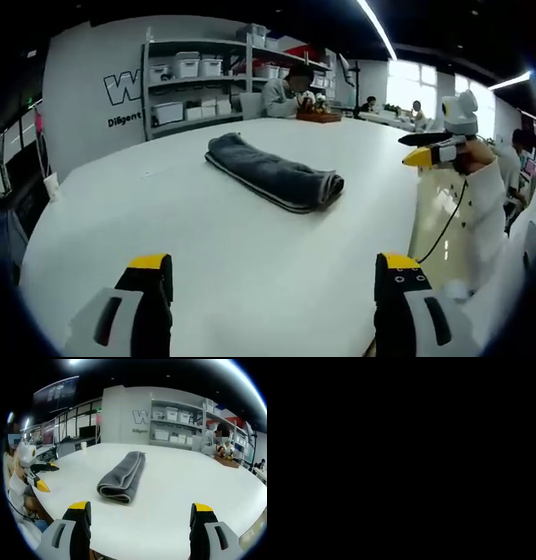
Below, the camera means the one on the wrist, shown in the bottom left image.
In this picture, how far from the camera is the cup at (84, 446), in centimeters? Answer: 84.0 cm
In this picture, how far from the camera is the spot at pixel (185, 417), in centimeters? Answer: 177.3 cm
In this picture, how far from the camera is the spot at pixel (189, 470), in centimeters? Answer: 48.1 cm
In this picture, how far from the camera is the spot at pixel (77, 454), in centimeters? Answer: 71.5 cm
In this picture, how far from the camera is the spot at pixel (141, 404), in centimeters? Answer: 237.0 cm
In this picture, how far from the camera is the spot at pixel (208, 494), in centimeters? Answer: 26.5 cm
